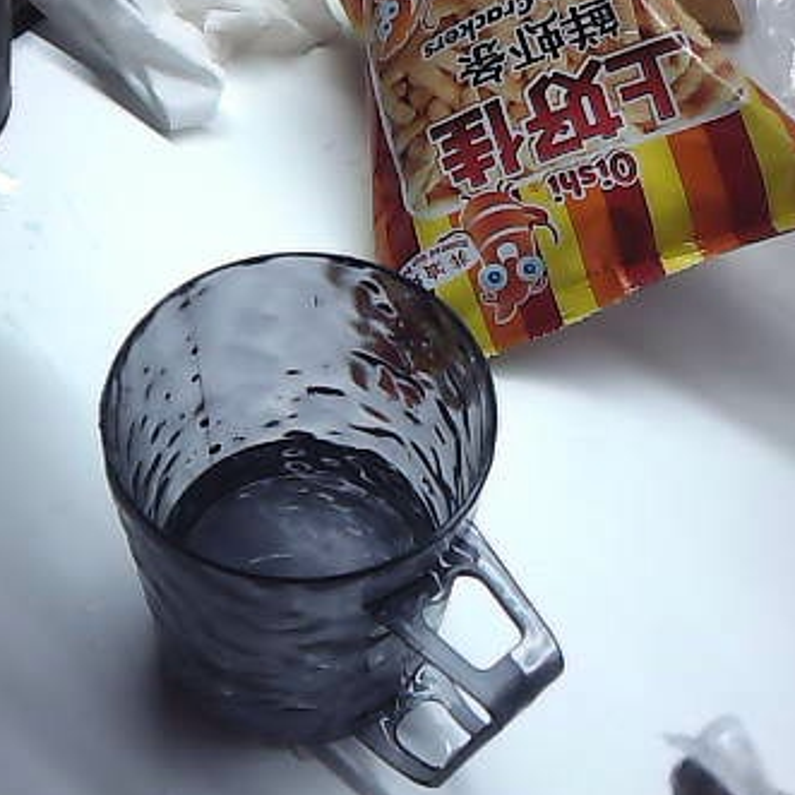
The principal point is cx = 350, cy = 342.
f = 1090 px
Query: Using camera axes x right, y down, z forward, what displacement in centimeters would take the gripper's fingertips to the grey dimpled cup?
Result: -0.3, -2.1, 17.8
